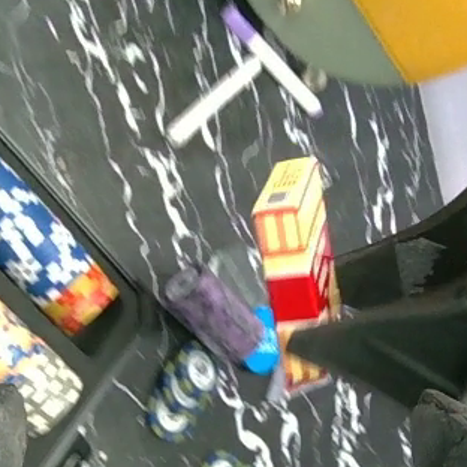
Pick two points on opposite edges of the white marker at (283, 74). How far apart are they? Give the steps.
Real size ≈ 12.1 cm
Opposite edges: (225, 10), (319, 114)
Apparent size = √((319 - 225)² + (114 - 10)²) = 140 px
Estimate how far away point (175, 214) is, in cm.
46.1
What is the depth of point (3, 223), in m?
0.301
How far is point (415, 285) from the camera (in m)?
0.354
